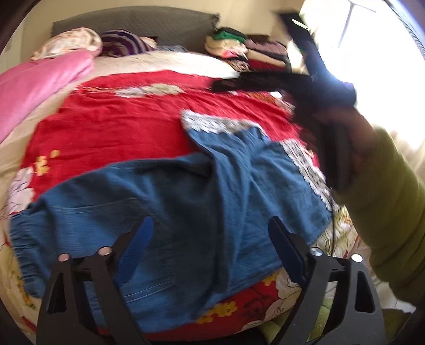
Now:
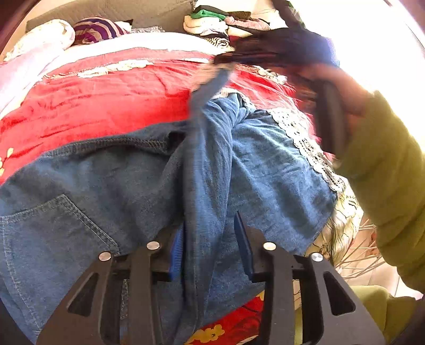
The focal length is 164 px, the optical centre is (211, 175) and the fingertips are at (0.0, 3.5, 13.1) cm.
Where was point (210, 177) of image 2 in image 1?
[237, 194]
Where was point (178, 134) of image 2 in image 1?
[213, 161]
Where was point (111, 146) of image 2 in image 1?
[165, 166]
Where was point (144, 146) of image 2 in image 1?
[191, 169]
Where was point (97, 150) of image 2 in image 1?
[154, 167]
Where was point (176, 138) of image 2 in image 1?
[213, 165]
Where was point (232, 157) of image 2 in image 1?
[250, 180]
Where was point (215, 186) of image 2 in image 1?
[239, 200]
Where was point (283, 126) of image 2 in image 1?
[291, 156]
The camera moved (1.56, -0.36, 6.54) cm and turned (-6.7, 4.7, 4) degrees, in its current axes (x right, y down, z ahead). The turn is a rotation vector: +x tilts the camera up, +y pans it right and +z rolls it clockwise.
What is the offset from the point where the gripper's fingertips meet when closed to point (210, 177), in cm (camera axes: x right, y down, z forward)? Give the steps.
Same point in image 1: (237, 194)
Lens distortion: too large to triangulate
Depth by eye ≈ 12.3 cm
Right of the camera = (x - centre x) × depth / focal length = (210 - 211) × 12.3 / 164 = -0.1 cm
Down from the camera = (y - centre y) × depth / focal length = (177 - 175) × 12.3 / 164 = 0.2 cm
From the fingertips = (right, down, depth) - fingertips = (-0.1, 0.2, 12.3) - (0.0, 3.5, 13.1) = (-0.1, -3.3, -0.8) cm
Is that point where the fingertips would close? no
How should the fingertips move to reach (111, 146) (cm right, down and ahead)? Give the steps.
Same point in image 1: (165, 166)
Lens distortion: too large to triangulate
Depth by eye ≈ 12.3 cm
Right of the camera ≈ -8.8 cm
Down from the camera ≈ -2.5 cm
From the fingertips = (right, down, depth) - fingertips = (-8.8, -2.5, 12.3) - (0.0, 3.5, 13.1) = (-8.8, -6.0, -0.8) cm
Is that point where the fingertips would close? no
